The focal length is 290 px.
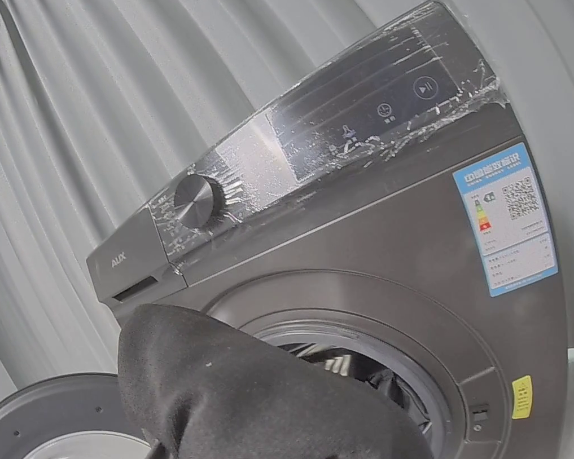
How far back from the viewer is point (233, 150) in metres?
0.30

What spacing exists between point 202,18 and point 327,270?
0.92 meters

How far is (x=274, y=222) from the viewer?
11.57 inches

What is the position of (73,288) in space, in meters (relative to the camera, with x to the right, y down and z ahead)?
(-1.065, 0.278, 1.198)

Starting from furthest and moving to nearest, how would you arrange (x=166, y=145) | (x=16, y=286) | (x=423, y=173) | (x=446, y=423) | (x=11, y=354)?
(x=11, y=354) > (x=16, y=286) > (x=166, y=145) > (x=446, y=423) > (x=423, y=173)

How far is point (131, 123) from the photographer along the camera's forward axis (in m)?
0.96

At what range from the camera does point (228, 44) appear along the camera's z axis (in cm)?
81.2

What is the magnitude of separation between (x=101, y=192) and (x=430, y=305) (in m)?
1.16

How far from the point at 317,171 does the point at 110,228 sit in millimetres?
1123

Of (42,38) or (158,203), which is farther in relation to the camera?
(42,38)

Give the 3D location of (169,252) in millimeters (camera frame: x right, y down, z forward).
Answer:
(-144, 27, 342)

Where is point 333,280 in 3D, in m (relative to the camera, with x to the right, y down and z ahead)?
(0.047, 0.049, 0.297)

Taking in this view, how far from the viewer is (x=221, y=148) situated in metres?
0.30

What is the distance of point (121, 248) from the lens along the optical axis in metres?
0.38

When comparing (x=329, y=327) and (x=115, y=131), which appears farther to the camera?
(x=115, y=131)

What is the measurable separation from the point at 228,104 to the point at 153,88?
0.30 meters

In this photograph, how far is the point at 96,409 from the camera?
30.0 centimetres

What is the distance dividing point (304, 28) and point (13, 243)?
2.00 metres

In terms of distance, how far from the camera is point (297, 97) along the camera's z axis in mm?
268

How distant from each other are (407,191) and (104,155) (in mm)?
1122

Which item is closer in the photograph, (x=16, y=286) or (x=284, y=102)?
(x=284, y=102)

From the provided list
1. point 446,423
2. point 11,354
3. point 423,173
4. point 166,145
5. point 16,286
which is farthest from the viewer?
point 11,354

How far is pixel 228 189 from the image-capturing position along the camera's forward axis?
0.30 metres
